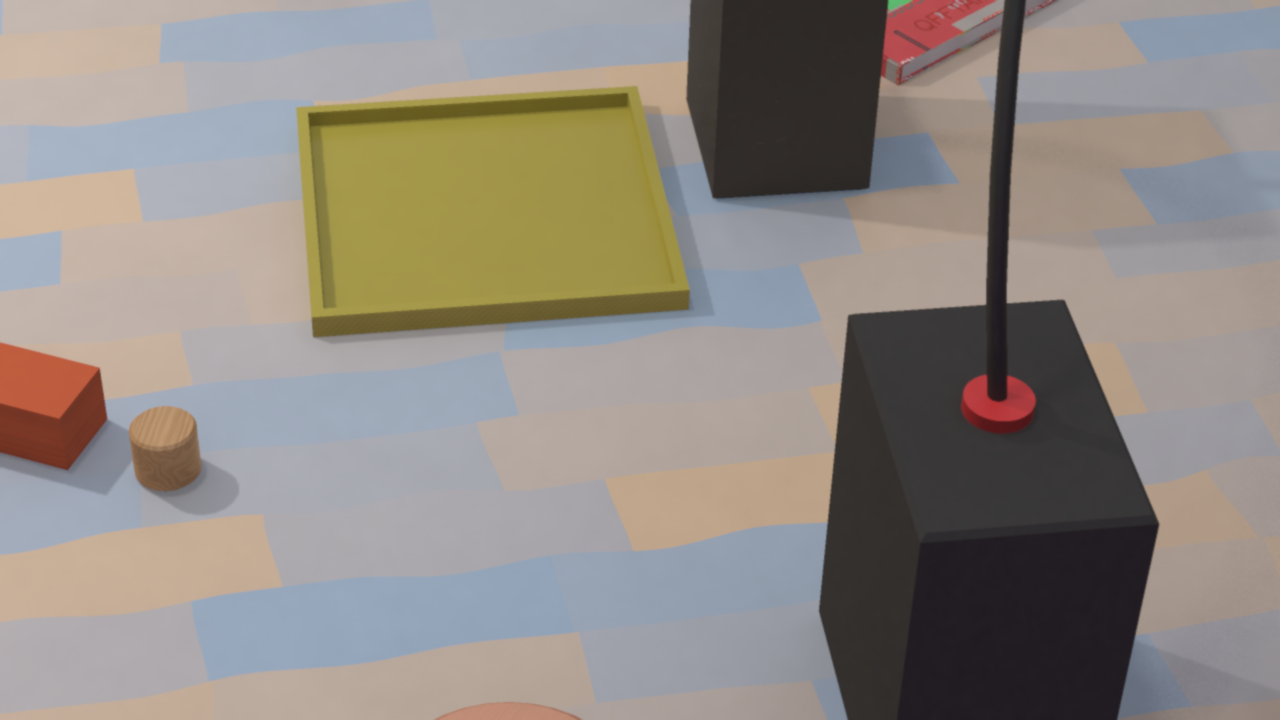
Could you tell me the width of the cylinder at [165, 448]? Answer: Somewhere near 1.0 in.
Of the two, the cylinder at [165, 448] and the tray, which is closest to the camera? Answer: It's the cylinder.
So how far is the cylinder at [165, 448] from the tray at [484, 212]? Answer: About 8.1 in.
